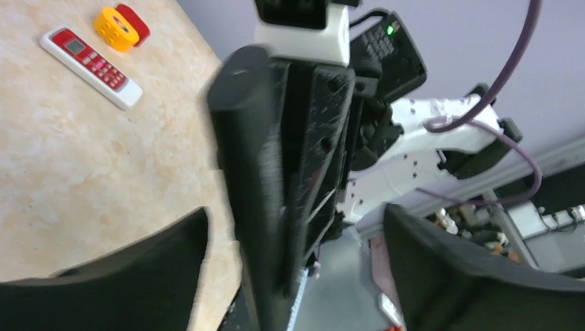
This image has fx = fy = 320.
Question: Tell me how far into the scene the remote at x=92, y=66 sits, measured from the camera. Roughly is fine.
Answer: 461 millimetres

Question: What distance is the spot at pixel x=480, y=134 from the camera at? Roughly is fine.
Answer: 406 millimetres

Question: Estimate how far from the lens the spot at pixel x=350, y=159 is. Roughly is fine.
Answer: 223 millimetres

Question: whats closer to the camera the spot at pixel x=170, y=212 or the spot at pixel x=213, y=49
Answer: the spot at pixel x=170, y=212

